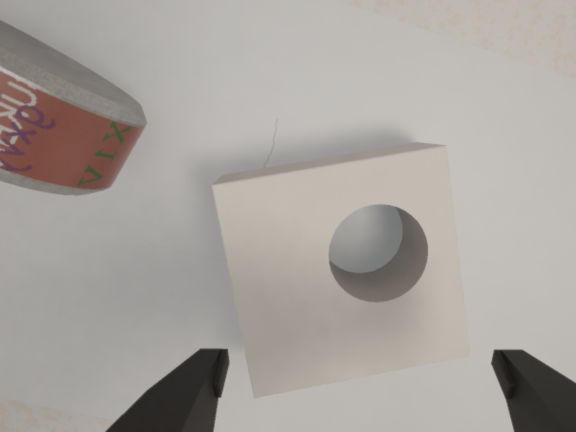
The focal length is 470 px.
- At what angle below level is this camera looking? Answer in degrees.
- About 79 deg.
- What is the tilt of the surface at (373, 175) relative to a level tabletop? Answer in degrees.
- About 0 deg.
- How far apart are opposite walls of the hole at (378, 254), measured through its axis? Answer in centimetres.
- About 4.0 cm.
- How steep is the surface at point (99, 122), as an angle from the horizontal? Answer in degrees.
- About 60 deg.
